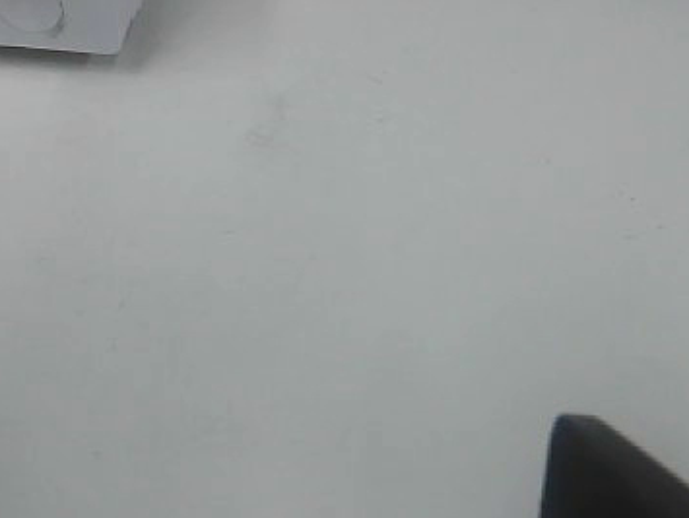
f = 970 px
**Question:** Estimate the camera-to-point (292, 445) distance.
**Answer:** 0.39 m

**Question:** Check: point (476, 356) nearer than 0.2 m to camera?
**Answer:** no

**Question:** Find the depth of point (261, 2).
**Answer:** 0.57 m

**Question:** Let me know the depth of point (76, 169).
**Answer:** 0.47 m

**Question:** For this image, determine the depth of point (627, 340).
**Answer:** 0.43 m

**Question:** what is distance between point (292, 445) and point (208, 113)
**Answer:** 0.20 m

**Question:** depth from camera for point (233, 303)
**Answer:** 0.43 m

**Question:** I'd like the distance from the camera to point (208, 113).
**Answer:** 0.51 m

